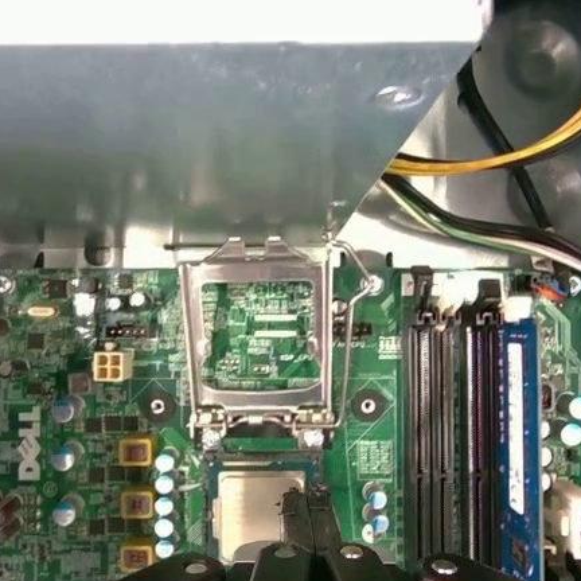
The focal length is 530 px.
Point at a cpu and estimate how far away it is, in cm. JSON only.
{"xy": [248, 509], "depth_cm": 18.3}
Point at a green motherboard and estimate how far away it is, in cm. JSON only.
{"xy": [47, 379], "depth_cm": 19.1}
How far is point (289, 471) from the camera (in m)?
0.185
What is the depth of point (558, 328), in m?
0.192
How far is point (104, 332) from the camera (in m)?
0.183
